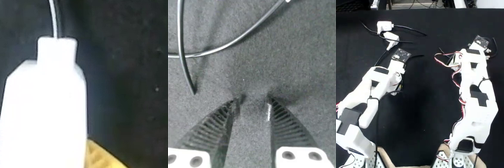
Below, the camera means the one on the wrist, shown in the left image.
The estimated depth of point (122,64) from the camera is 114 mm.
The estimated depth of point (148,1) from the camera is 110 mm.
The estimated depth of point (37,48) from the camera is 110 mm.
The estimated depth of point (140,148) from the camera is 121 mm.
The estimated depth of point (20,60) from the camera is 110 mm.
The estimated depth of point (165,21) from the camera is 112 mm.
